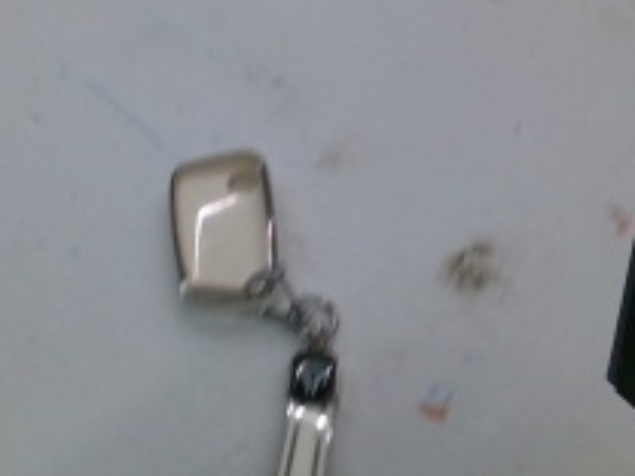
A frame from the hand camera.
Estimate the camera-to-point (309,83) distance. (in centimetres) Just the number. 30.5
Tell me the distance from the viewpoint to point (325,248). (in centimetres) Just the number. 25.3
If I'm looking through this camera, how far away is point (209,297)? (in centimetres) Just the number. 24.1
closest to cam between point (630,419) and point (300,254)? point (630,419)
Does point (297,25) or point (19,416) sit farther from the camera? point (297,25)
